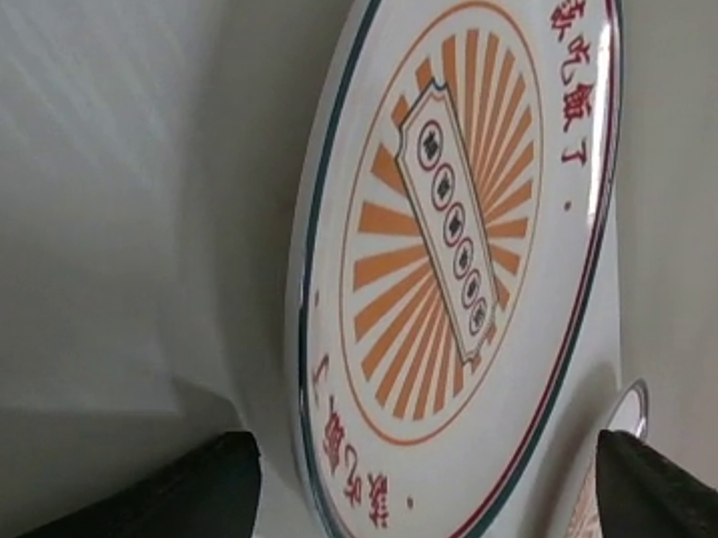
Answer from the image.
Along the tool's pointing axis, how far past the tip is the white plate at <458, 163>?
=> ~3.1 inches
